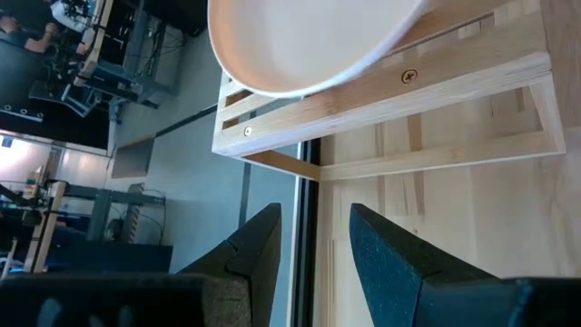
i need the depth for the pale plate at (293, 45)
(in centimeters)

20.9

Compute the lateral displacement of the pale plate from the center of the fingertips. (in centimeters) Positive means right.

-1.0

